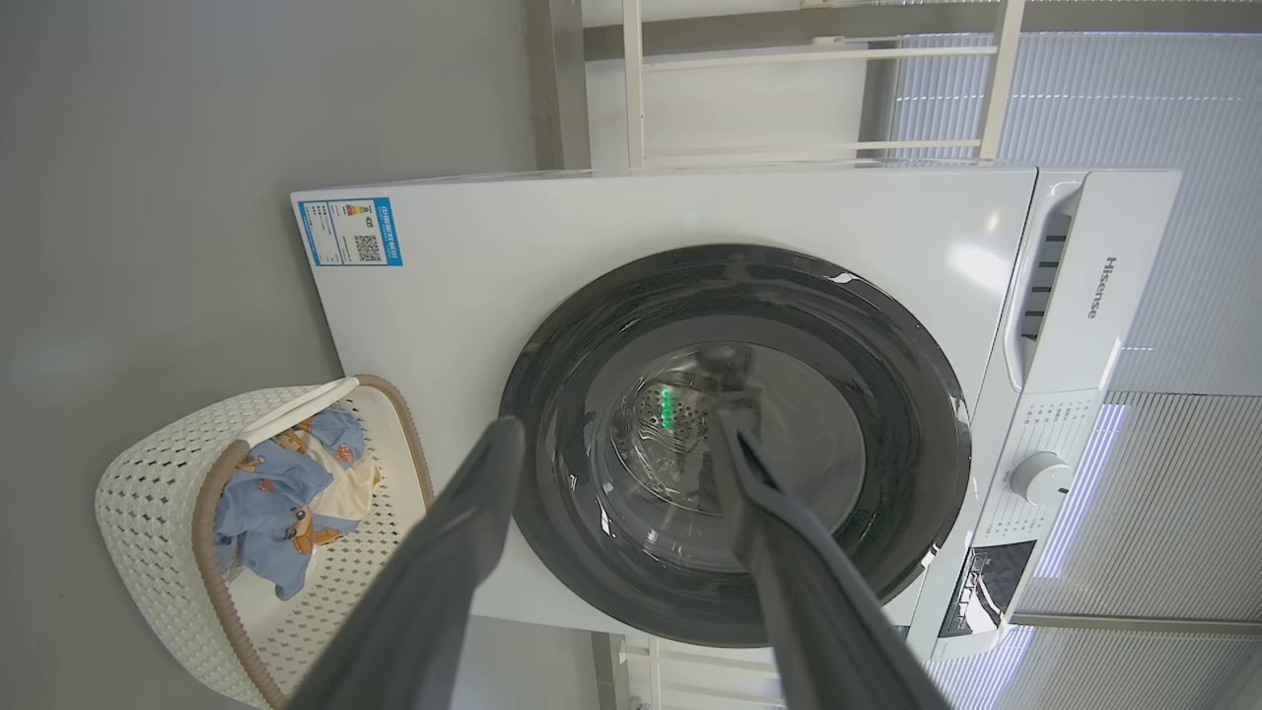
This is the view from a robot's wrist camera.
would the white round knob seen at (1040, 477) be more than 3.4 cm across yes
